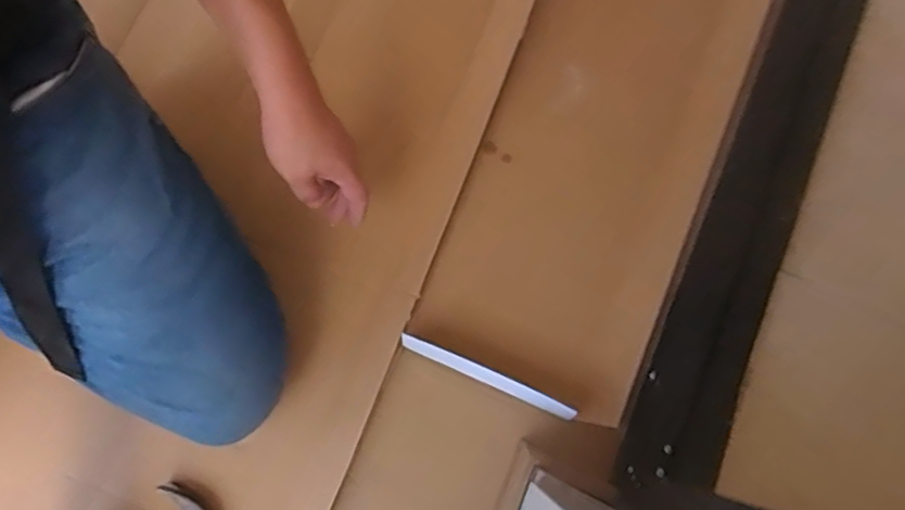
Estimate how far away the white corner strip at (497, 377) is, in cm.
63.7
